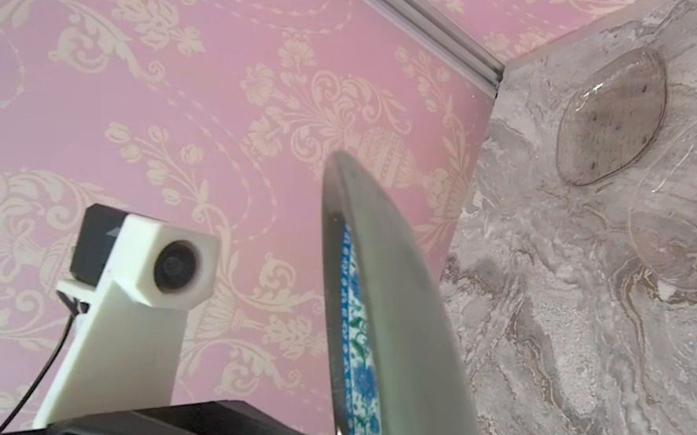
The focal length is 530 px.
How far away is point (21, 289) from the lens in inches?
25.92

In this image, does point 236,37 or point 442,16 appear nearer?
point 236,37

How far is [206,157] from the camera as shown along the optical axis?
73.1cm

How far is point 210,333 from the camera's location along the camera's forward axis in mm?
718

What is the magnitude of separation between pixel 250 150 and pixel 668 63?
515 millimetres

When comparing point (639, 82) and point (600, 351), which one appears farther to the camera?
point (639, 82)

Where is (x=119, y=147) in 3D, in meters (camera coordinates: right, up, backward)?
(-0.246, 0.069, -0.699)

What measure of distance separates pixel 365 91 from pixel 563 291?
0.429m

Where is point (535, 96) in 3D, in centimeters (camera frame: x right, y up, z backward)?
(26.1, 15.7, -71.0)

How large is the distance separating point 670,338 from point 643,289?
0.178 feet

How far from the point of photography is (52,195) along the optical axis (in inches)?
26.55

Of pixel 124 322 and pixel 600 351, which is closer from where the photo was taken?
pixel 124 322

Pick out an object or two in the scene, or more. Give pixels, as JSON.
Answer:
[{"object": "smoky glass plate", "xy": [612, 127]}]

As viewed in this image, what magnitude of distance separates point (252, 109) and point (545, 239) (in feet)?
1.349

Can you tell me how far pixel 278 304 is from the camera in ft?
2.456

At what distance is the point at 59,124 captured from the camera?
2.235 feet

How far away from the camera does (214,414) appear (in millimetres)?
235

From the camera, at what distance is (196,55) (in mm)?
734
